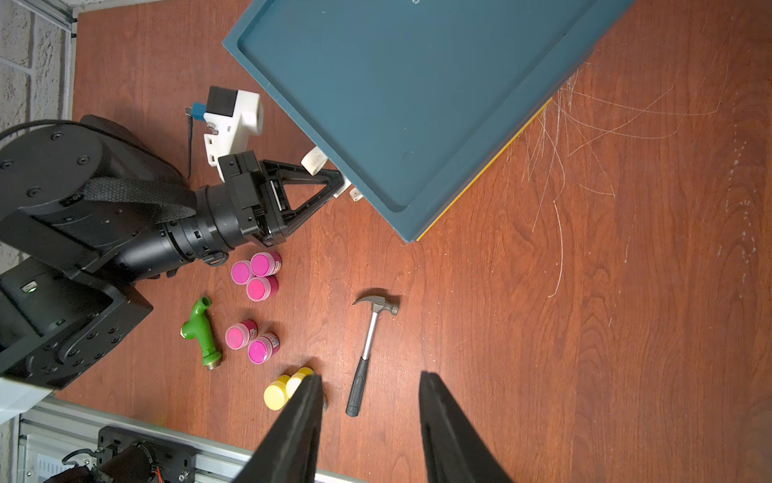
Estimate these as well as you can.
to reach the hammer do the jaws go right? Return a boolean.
true

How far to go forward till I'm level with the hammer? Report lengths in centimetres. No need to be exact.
approx. 23 centimeters

